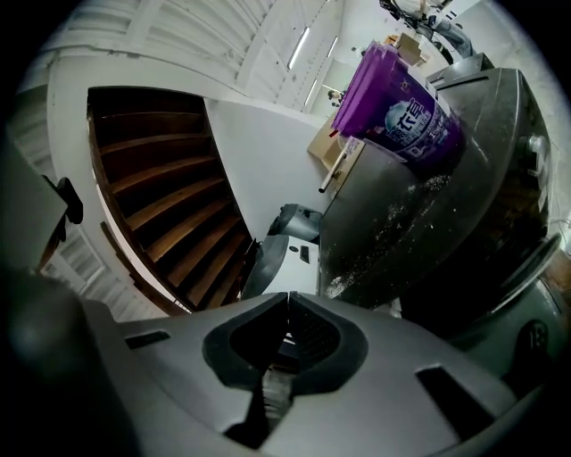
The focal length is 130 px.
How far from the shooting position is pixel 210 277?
1259 millimetres

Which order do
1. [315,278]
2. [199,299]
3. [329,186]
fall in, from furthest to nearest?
1. [329,186]
2. [199,299]
3. [315,278]

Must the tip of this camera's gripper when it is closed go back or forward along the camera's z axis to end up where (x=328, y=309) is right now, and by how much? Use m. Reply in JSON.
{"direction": "back", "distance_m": 0.031}

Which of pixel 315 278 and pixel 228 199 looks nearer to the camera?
pixel 315 278

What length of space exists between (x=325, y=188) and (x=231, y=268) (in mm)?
1563

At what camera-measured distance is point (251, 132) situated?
131.2cm

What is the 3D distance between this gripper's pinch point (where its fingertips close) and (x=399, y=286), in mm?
158

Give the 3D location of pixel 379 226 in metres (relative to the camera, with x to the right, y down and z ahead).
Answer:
(0.175, -0.001, 0.234)

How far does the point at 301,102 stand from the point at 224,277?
6104mm

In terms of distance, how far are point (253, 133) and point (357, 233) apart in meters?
1.568

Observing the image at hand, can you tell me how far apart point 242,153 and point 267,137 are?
35.5 centimetres

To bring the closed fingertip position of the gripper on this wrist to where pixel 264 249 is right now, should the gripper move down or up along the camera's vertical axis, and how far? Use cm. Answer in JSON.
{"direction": "down", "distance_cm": 5.7}

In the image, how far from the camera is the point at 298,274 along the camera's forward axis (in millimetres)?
564

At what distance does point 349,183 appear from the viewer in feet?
1.644

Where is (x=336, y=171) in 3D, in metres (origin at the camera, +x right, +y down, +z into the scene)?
(0.300, -0.345, 0.789)

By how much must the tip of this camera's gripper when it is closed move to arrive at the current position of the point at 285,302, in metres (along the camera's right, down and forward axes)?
(0.004, 0.007, -0.007)

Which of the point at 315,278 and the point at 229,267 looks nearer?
the point at 315,278

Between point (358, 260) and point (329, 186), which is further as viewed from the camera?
point (329, 186)

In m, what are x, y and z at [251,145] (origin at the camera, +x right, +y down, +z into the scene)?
(-0.432, -0.923, 1.381)

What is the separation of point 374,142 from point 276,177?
1473mm

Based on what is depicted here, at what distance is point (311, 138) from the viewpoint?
1.275 metres

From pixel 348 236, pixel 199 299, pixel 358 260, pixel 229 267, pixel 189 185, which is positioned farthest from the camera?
pixel 229 267

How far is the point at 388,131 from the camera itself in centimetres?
13.1

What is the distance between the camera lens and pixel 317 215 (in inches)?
53.29

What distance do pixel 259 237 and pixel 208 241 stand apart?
81.9 cm

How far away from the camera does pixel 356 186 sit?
0.418m

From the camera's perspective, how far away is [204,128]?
123.3 centimetres
